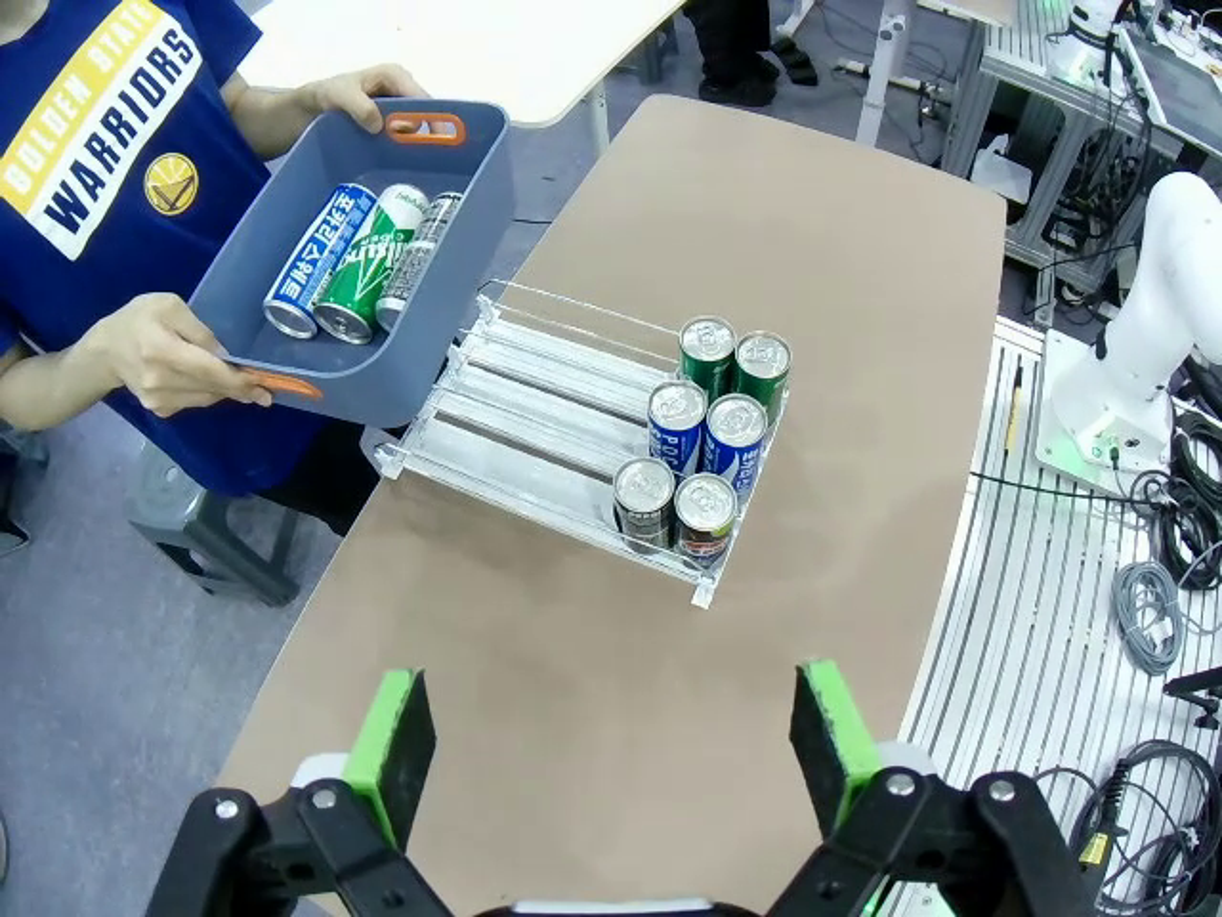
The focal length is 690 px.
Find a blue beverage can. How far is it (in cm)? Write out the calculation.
Pixel: (676, 402)
Opposite edges: (650, 427), (701, 427)
Size in the image = 701 − 650 = 51 px
True size ≈ 4.4 cm
Distance from the camera = focal length × true size ÷ size in the image = 690 × 4.4 ÷ 51 = 59.5 cm
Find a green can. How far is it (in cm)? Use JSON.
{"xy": [346, 314], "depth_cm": 52.3}
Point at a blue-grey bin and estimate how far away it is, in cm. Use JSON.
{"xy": [375, 383], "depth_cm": 47.4}
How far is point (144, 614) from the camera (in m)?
1.583
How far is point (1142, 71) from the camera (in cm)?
122.9
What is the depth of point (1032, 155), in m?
1.806
